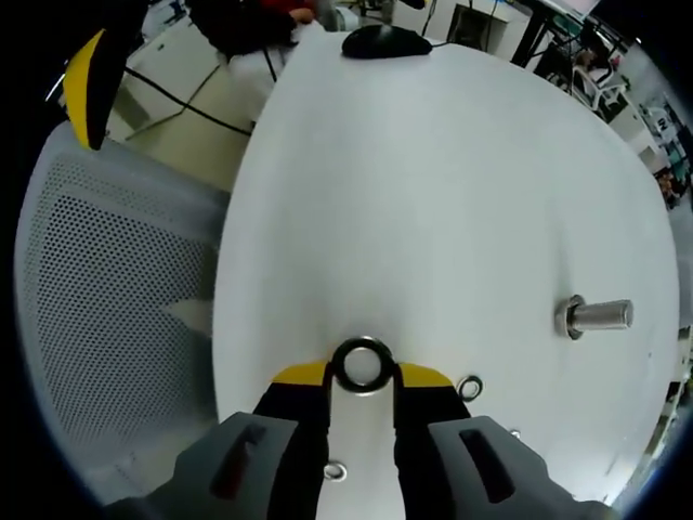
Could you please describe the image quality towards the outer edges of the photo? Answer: Distorted, with dark corners
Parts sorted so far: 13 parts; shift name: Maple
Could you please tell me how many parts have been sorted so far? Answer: 13 parts
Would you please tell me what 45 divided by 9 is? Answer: 45 divided by 9 is 5.
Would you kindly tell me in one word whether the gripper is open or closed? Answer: Open
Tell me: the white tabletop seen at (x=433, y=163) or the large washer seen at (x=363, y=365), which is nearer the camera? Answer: the large washer
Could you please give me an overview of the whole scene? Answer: A gripper with black and yellow fingertips is positioned over a white table, with a dark ring between its tips. A metal bolt and some smaller rings also lie on the table, and a perforated grey container stands to the left. The background looks like a cluttered workspace with furniture and cables.
